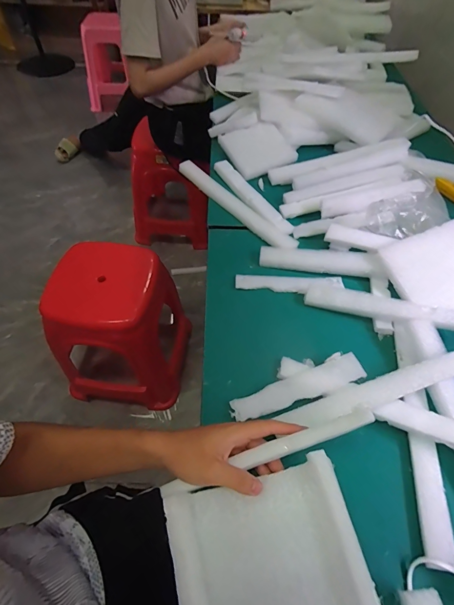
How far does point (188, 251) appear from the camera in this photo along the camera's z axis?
164.6cm

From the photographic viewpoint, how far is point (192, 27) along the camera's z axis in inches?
39.95

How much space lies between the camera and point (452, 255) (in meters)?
0.525

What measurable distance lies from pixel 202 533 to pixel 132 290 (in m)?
0.679

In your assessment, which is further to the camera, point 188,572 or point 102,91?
point 102,91

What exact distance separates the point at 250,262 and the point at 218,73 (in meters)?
0.760

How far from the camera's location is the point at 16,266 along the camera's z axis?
1.568 metres

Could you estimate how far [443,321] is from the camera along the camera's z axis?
455 mm

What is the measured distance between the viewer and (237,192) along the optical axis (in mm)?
677

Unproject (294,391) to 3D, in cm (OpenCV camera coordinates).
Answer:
(8.7, 11.4, 42.3)

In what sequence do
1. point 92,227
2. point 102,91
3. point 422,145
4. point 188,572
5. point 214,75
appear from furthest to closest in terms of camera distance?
point 102,91
point 92,227
point 214,75
point 422,145
point 188,572

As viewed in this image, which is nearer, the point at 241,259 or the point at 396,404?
the point at 396,404

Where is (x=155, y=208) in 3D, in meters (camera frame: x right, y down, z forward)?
(-0.403, -0.535, 1.865)

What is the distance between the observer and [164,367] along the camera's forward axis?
3.585ft

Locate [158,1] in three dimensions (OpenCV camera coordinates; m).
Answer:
(-0.182, -0.806, 0.881)

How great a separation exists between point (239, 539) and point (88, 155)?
232.1cm

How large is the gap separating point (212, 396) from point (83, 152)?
86.52 inches

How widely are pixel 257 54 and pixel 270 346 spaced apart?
0.971 m

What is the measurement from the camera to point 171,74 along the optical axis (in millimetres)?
997

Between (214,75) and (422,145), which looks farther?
(214,75)

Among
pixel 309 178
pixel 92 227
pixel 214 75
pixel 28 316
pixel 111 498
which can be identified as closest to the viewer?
pixel 111 498

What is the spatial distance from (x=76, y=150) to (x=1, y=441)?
222.6 centimetres

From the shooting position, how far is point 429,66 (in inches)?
48.63
